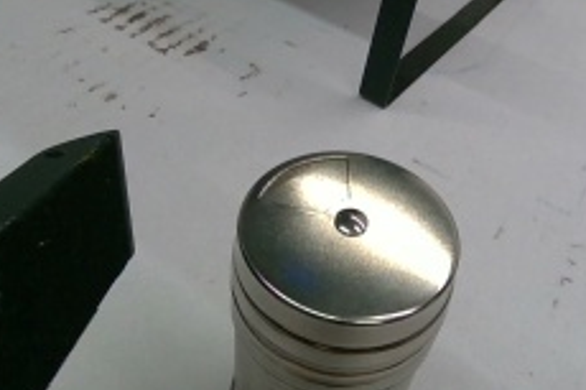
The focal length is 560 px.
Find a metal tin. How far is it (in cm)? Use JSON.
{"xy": [347, 235], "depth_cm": 9.9}
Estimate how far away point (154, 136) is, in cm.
22.6
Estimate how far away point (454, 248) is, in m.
0.100
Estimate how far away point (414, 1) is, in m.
0.222
